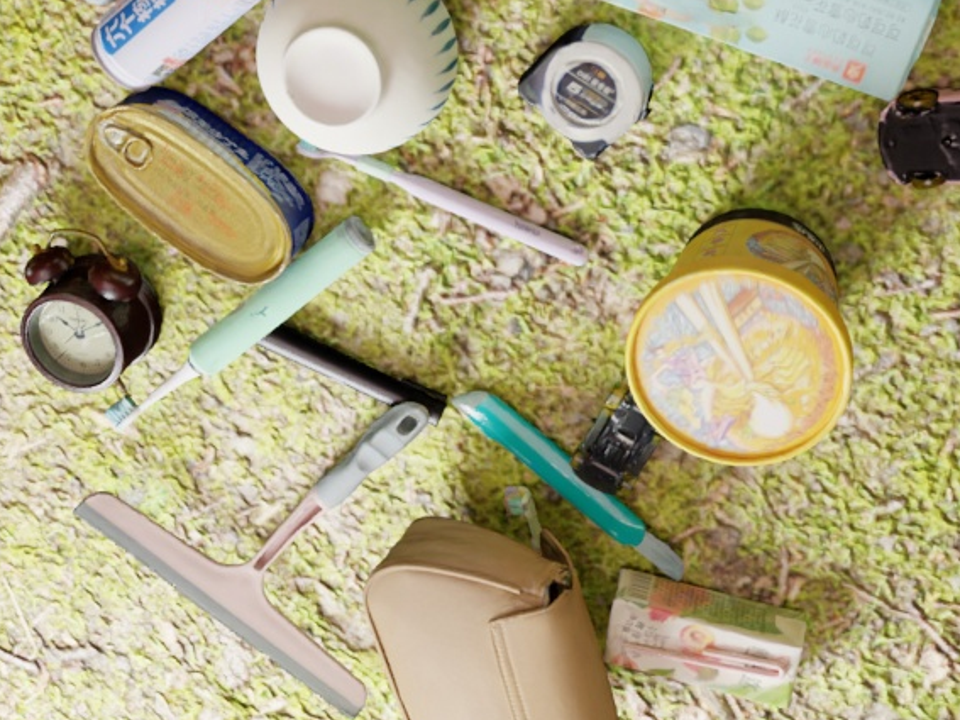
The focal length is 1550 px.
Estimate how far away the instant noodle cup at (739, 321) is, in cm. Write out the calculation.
Opposite edges: (739, 209), (739, 465)
Real span ≈ 14.2 cm
Span in the image = 465 - 209 = 256 px
Depth = focal length · real span / span in the image = 1550 · 14.2 / 256 = 86.0 cm
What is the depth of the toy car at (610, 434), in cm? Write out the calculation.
Opposite edges: (630, 394), (578, 477)
Real span ≈ 6.0 cm
Span in the image = √((630 - 578)² + (477 - 394)²) = 98 px
Depth = focal length · real span / span in the image = 1550 · 6.0 / 98 = 94.9 cm
